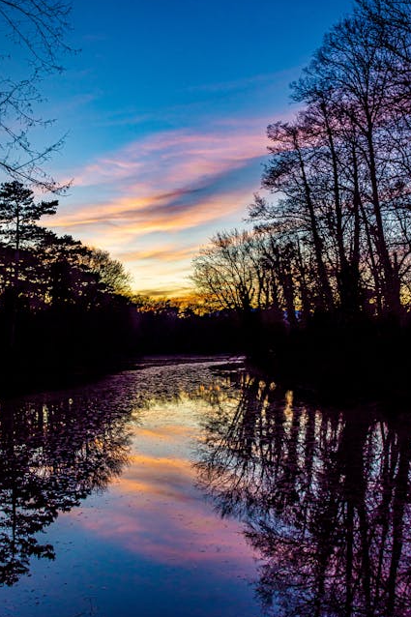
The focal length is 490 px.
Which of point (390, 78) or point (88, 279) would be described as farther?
point (88, 279)

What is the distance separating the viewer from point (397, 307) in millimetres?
15775

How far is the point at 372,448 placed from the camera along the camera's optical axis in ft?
31.9

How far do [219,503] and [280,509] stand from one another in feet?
3.14

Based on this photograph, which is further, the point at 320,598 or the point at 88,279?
the point at 88,279

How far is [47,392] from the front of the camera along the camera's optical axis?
22255mm

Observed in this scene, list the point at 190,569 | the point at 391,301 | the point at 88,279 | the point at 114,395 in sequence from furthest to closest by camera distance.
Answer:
the point at 88,279 > the point at 114,395 > the point at 391,301 > the point at 190,569

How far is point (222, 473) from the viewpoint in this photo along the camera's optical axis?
28.6 ft

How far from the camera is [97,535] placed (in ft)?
20.1

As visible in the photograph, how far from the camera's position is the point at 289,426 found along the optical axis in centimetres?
1264

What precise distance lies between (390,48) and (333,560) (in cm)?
986

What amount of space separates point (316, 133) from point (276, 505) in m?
15.9

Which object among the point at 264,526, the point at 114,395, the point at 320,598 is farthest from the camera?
the point at 114,395

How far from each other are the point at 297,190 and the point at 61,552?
60.2 ft

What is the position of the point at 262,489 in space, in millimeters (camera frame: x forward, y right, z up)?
(7655, 870, -2764)

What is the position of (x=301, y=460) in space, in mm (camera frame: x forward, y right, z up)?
(9230, 1764, -2803)

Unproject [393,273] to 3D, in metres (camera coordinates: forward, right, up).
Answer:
(15.05, 5.72, 1.08)

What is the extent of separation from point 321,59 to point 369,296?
341 inches

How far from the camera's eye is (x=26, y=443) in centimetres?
1156

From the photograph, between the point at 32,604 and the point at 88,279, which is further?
the point at 88,279

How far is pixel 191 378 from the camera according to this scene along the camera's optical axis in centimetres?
3016

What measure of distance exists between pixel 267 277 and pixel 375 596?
4930 cm

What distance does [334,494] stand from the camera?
7156mm
